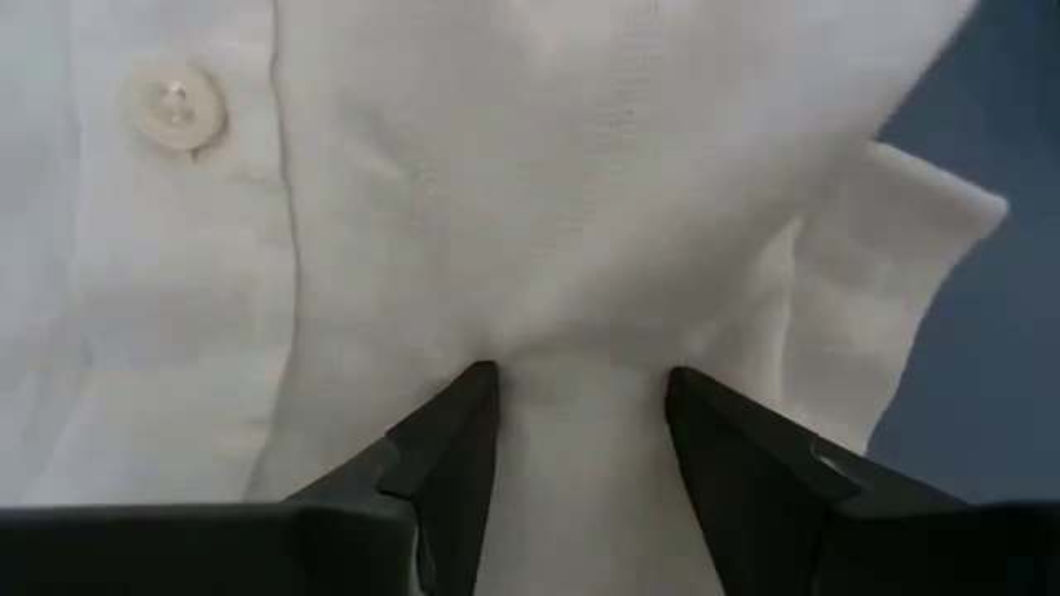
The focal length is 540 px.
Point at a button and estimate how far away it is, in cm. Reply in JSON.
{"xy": [174, 100], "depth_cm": 9.9}
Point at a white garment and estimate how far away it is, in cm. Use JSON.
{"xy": [572, 189], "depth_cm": 10.1}
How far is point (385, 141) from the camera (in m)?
0.101
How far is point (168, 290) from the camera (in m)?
0.099
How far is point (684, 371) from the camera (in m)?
0.103
